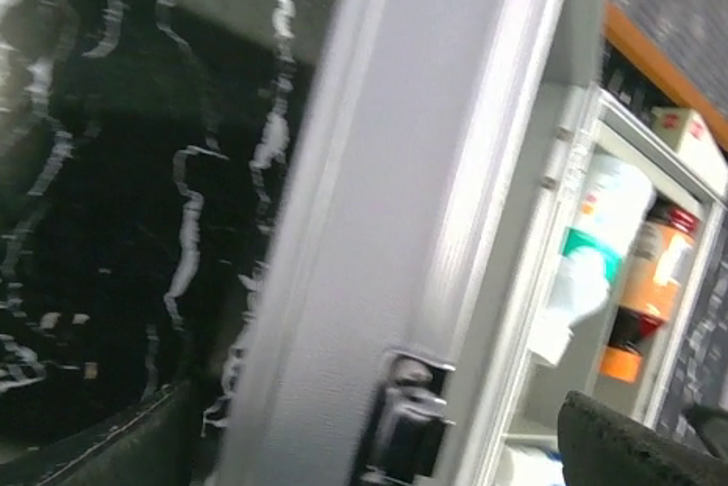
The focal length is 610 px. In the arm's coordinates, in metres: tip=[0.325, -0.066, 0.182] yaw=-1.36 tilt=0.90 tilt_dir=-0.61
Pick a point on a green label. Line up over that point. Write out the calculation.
Green label: pixel (578, 239)
Spot straight below the gripper: (124, 277)
Gap right in the picture ≈ 0.163 m
Gap up in the picture ≈ 0.013 m
Picture right, in the arm's axes = (cos(yaw), sin(yaw)) = (cos(-1.36), sin(-1.36)) = (0.209, -0.978)
Picture up, in the arm's axes = (-sin(yaw), cos(yaw)) = (0.978, 0.209)
Move = gap right * picture right + gap up * picture up = 0.163 * (0.209, -0.978) + 0.013 * (0.978, 0.209) = (0.047, -0.157) m
Target = tip + move = (0.325, -0.066) + (0.047, -0.157) = (0.372, -0.223) m
Length of the move = sqrt(0.047^2 + (-0.157)^2) = 0.164 m
Already lined up (within 0.02 m)? 0.164 >= 0.02, so no
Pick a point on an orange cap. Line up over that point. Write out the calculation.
Orange cap: pixel (620, 364)
Spot straight below the gripper: (124, 277)
Gap right in the picture ≈ 0.226 m
Gap up in the picture ≈ -0.066 m
Picture right, in the arm's axes = (cos(yaw), sin(yaw)) = (cos(-1.36), sin(-1.36)) = (0.209, -0.978)
Picture up, in the arm's axes = (-sin(yaw), cos(yaw)) = (0.978, 0.209)
Move = gap right * picture right + gap up * picture up = 0.226 * (0.209, -0.978) + (-0.066) * (0.978, 0.209) = (-0.017, -0.235) m
Target = tip + move = (0.325, -0.066) + (-0.017, -0.235) = (0.308, -0.301) m
Length of the move = sqrt((-0.017)^2 + (-0.235)^2) = 0.236 m
Already lined up (within 0.02 m)? 0.236 >= 0.02, so no
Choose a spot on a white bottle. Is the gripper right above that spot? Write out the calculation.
White bottle: pixel (617, 197)
Spot straight below the gripper: (124, 277)
Gap right in the picture ≈ 0.187 m
Gap up in the picture ≈ 0.031 m
Picture right, in the arm's axes = (cos(yaw), sin(yaw)) = (cos(-1.36), sin(-1.36)) = (0.209, -0.978)
Picture up, in the arm's axes = (-sin(yaw), cos(yaw)) = (0.978, 0.209)
Move = gap right * picture right + gap up * picture up = 0.187 * (0.209, -0.978) + 0.031 * (0.978, 0.209) = (0.069, -0.176) m
Target = tip + move = (0.325, -0.066) + (0.069, -0.176) = (0.394, -0.242) m
Length of the move = sqrt(0.069^2 + (-0.176)^2) = 0.189 m
Lined up (within 0.02 m)? 0.189 >= 0.02, so no
